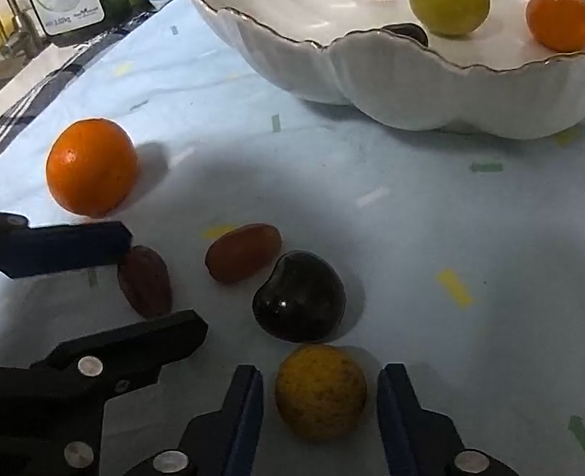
### I'm trying to figure out if point (183, 200) or the speckled yellow fruit at pixel (321, 391) is closer to the camera. Which? Reply in plain English.
Of point (183, 200) and the speckled yellow fruit at pixel (321, 391), the lower depth value goes to the speckled yellow fruit at pixel (321, 391).

### Based on this photo, what's the distance between the speckled yellow fruit at pixel (321, 391) and point (183, 200) in centimeters? Reply in plain English.
Straight-line distance, the speckled yellow fruit at pixel (321, 391) to point (183, 200): 11.5 cm.

### Quick sanity check: point (336, 191) more than 42 cm out from the camera?
No

### Can you see whether point (571, 330) or point (289, 67) is farther from the camera? Reply in plain English.
Of point (571, 330) and point (289, 67), the more remote from the camera is point (289, 67).

### Tell me the distance between the camera and point (211, 81). (in centimeters) Reply in plain English.
Point (211, 81) is at a depth of 25.5 cm.

